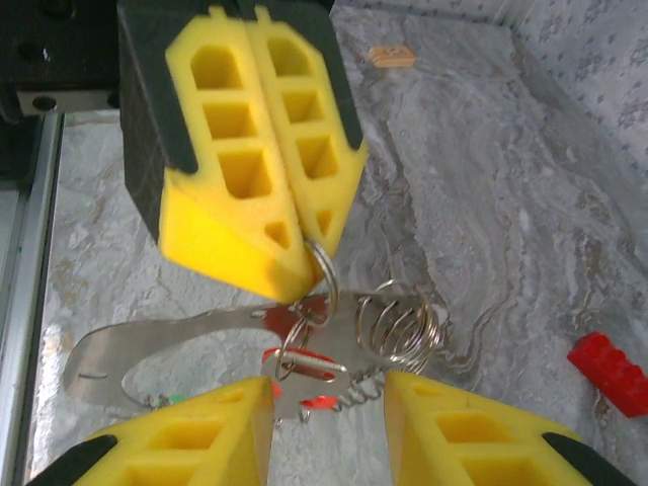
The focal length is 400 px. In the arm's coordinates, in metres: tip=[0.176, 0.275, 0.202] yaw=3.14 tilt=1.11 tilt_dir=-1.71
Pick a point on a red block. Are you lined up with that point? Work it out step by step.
Red block: pixel (603, 363)
Spot straight below the gripper: (250, 485)
Gap right in the picture ≈ 0.281 m
Gap up in the picture ≈ 0.086 m
Picture right, in the arm's axes = (cos(yaw), sin(yaw)) = (cos(3.14), sin(3.14)) = (-1.000, 0.002)
Picture up, in the arm's axes = (-sin(yaw), cos(yaw)) = (-0.002, -1.000)
Move = gap right × picture right + gap up × picture up = 0.281 × (-1.000, 0.002) + 0.086 × (-0.002, -1.000) = (-0.281, -0.085) m
New position = tip + move = (0.176, 0.275) + (-0.281, -0.085) = (-0.105, 0.190) m
Distance to move = √((-0.281)² + (-0.085)²) = 0.294 m
Lined up (within 0.02 m)? 0.294 ≥ 0.02, so no
